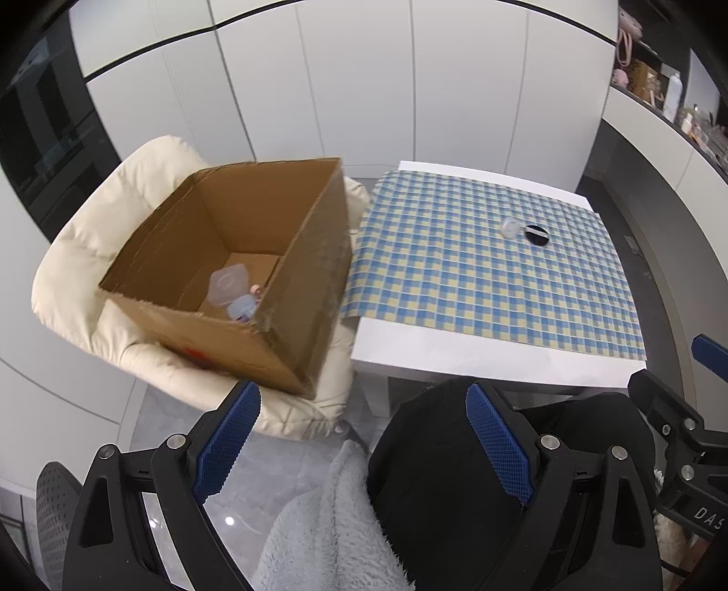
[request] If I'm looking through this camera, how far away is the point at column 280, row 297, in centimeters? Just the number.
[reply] 25.1
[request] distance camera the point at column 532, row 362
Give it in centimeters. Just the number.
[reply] 35.1
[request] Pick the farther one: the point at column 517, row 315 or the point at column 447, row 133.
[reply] point at column 447, row 133
